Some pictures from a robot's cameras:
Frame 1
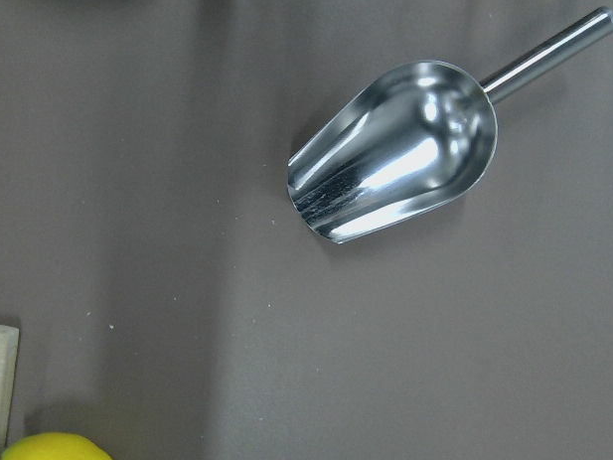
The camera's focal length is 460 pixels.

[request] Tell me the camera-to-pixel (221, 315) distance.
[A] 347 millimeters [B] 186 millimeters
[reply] A
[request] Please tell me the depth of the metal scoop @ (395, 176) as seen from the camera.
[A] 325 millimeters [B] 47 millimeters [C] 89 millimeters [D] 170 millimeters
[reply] A
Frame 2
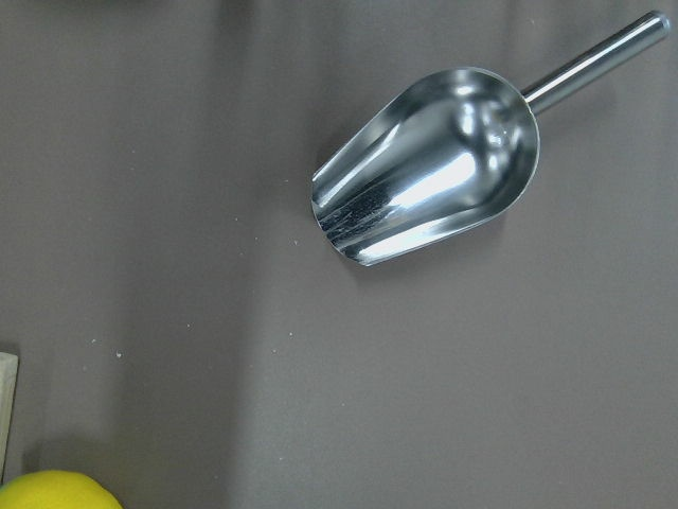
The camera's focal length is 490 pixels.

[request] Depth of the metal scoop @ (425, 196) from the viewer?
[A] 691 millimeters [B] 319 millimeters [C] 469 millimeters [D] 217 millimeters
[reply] B
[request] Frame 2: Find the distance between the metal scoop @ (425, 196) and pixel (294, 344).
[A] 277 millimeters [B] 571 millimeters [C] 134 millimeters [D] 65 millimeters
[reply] C
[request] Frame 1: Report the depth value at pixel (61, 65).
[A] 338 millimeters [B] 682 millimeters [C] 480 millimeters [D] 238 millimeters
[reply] A
